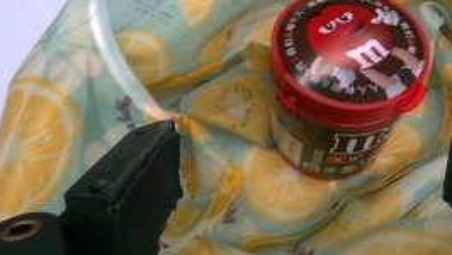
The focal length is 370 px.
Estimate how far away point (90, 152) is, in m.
0.131
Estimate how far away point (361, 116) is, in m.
0.138
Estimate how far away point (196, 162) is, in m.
0.173
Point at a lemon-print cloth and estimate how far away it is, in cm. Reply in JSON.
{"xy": [291, 249], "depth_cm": 16.1}
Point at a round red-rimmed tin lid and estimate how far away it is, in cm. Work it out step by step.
Position in the image: (349, 46)
Edges: (272, 57), (429, 57)
Size in the image = 429 - 272 = 157 px
Real size ≈ 6.2 cm
Distance from the camera = focal length × real size / size in the image = 370 × 6.2 / 157 = 14.6 cm
